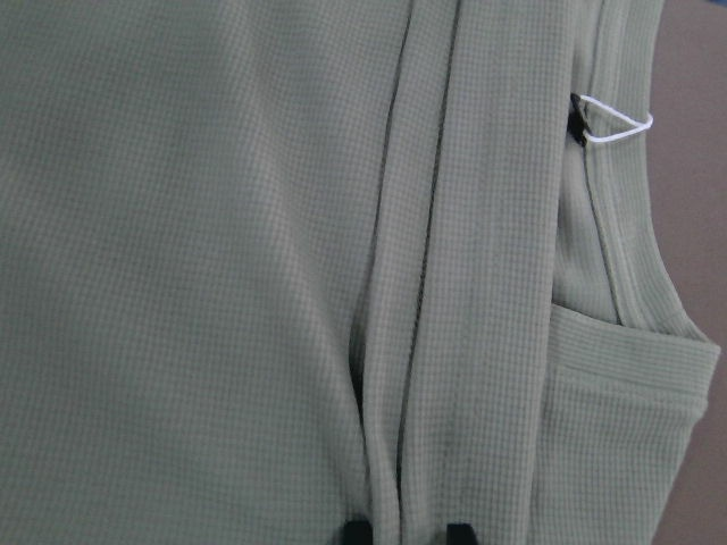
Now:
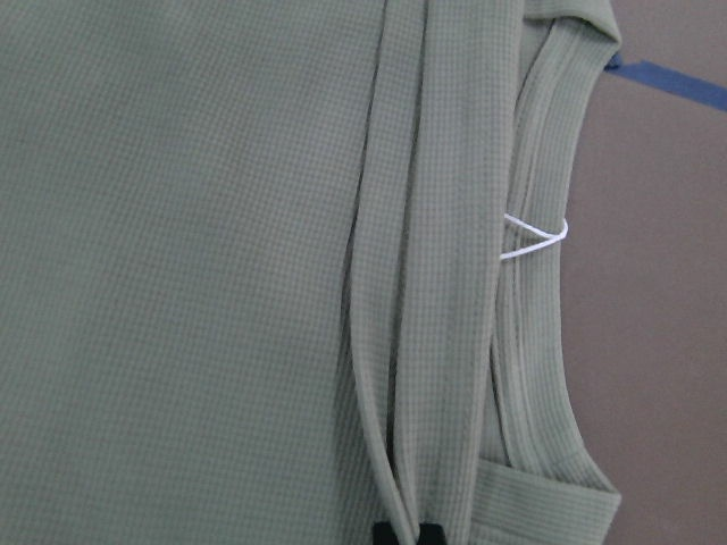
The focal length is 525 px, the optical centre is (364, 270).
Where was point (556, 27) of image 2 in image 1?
out of view
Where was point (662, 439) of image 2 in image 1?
out of view
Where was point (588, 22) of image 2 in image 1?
out of view
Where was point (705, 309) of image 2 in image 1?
out of view
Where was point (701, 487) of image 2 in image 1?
out of view
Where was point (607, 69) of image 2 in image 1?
out of view
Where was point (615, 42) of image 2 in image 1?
out of view
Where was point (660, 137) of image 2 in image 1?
out of view
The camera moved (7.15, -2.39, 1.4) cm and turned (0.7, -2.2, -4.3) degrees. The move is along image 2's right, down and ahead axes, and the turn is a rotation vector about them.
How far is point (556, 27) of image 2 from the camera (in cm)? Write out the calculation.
In image 1: out of view, so can't triangulate
Estimated depth: about 19.5 cm
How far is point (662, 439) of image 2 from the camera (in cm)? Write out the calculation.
In image 1: out of view, so can't triangulate
Estimated depth: about 17.6 cm
